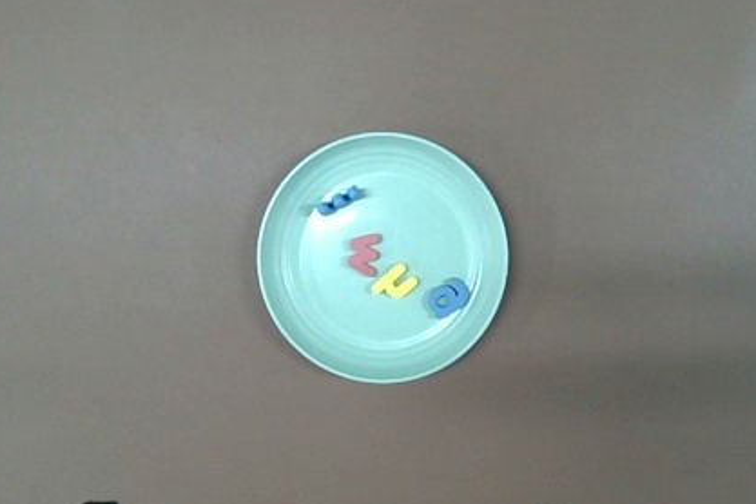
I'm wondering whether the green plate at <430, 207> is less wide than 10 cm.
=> No
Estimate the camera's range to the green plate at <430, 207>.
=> 57.1 cm
